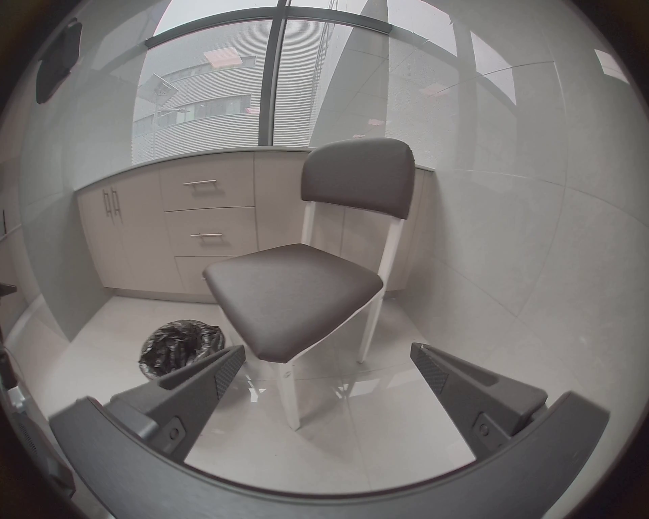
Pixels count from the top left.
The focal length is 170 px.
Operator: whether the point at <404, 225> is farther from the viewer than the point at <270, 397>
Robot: yes
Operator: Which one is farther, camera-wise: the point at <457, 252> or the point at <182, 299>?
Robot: the point at <182, 299>
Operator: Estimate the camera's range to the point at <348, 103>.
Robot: 34.6 inches
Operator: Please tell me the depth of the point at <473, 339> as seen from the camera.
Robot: 19.8 inches
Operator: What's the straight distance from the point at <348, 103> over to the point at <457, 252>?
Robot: 42.3 inches
